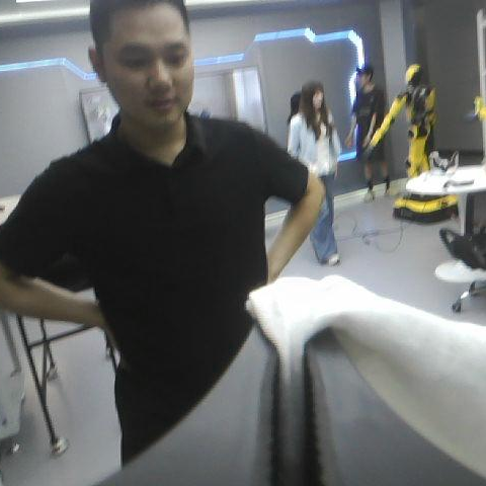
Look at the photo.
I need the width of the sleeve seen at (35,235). The sleeve seen at (35,235): about 100 mm.
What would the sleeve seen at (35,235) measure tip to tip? I'd say 171 mm.
